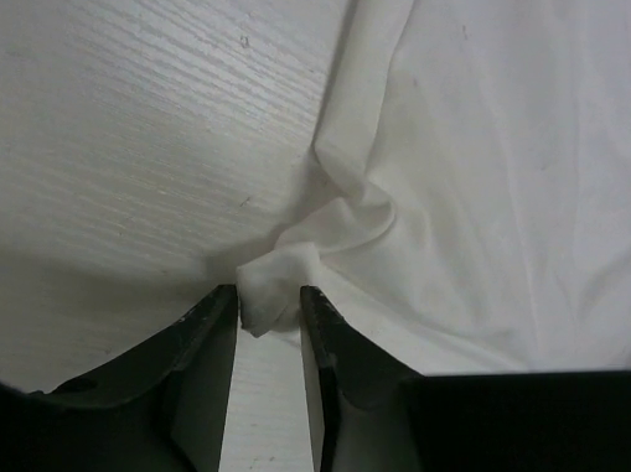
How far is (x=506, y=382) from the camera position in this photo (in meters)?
0.034

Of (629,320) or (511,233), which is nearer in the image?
(511,233)

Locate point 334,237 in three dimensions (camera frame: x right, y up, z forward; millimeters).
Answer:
(6, -1, 159)

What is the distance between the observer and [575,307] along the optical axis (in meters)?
0.282

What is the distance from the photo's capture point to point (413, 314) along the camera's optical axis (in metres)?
0.193

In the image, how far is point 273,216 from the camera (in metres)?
0.154

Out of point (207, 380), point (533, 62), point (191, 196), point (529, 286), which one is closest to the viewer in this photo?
point (207, 380)

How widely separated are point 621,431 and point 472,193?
0.175 meters

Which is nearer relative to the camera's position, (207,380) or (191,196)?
(207,380)

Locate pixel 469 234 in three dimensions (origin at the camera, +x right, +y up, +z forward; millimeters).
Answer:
(62, 0, 202)

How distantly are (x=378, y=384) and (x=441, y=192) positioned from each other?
12.7 centimetres

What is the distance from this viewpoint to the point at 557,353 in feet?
0.924

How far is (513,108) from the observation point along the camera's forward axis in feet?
0.668

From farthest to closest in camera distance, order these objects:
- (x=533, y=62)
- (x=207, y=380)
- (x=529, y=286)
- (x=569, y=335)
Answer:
(x=569, y=335) > (x=529, y=286) > (x=533, y=62) > (x=207, y=380)

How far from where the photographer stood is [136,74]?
0.393 feet

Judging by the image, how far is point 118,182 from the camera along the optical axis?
0.407 ft

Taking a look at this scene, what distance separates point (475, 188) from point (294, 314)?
9.3 cm

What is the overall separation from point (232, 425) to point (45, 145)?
112 mm

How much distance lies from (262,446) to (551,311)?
0.173 m

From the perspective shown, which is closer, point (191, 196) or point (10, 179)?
point (10, 179)

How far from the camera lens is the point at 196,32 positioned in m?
0.126

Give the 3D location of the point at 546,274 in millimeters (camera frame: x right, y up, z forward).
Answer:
(117, -20, 252)

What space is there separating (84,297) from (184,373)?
63mm
